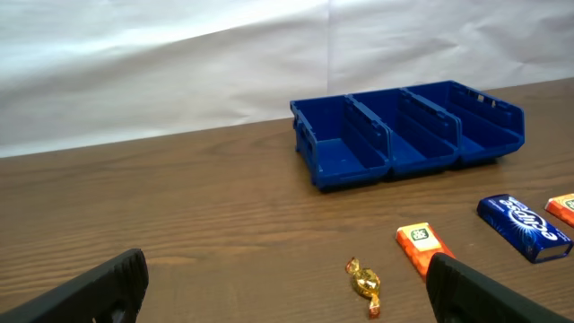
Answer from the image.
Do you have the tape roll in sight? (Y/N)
N
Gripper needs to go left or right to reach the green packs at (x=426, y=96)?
This photo doesn't show any green packs.
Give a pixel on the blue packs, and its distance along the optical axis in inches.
(x=523, y=227), 11.3 inches
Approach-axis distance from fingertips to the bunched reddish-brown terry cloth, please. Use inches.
I can't find the bunched reddish-brown terry cloth in this picture.
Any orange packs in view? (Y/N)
Y
